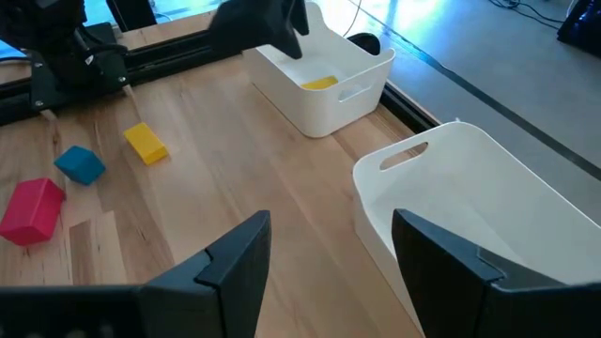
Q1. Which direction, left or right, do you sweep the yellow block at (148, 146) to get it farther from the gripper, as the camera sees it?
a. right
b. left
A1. b

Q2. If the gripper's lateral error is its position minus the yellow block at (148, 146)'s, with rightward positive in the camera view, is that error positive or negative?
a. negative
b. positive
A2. b

